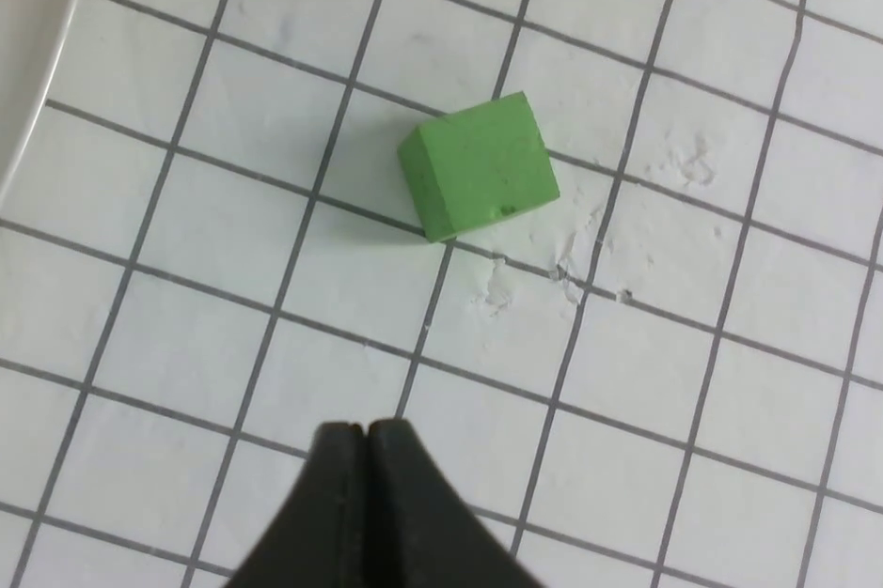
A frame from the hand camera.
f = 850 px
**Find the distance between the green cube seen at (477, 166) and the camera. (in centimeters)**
25.3 cm.

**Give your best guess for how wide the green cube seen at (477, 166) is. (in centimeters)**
4.6 cm.

